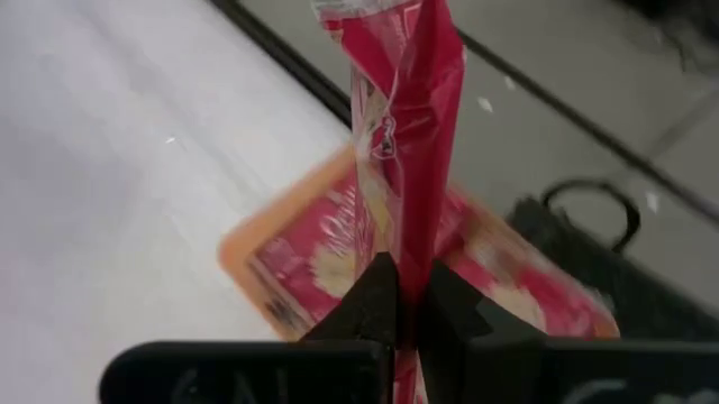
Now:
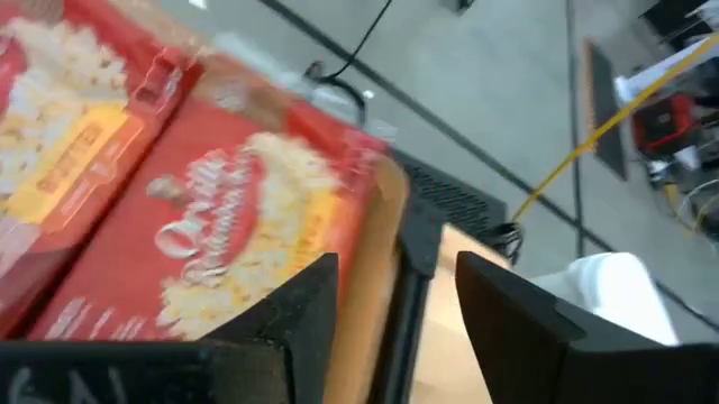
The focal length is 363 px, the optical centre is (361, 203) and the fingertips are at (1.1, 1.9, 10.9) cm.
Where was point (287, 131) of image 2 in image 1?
[516, 285]
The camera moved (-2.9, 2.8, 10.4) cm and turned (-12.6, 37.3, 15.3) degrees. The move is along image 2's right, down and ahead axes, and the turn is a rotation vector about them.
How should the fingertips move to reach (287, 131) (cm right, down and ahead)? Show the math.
Match in image 1: (516, 285)
Lens distortion: small
With the camera's turn undone = (516, 285) rotated by (12.6, -37.3, -15.3) degrees = (275, 190)
Disparity in y = 190 - 131 = 59 px
Pixels from centre = 190 - 203 = -13 px
Depth = (focal length · move down - pixels from centre · move ahead) / disparity = (363 · 2.8 - (-13) · 10.4) / 59 = (1016.4 - (-135.2)) / 59 = 1151.6 / 59 = 19.5 cm
Right of the camera = (x - centre x) · depth / focal length = (287 - 361) · 19.5 / 363 = -4.0 cm
Down from the camera = (y - centre y) · depth / focal length = (131 - 203) · 19.5 / 363 = -3.9 cm
From the fingertips = (right, down, depth) - fingertips = (-4.0, -3.9, 19.5) - (1.1, 1.9, 10.9) = (-5.1, -5.8, 8.6) cm
Between the fingers? no
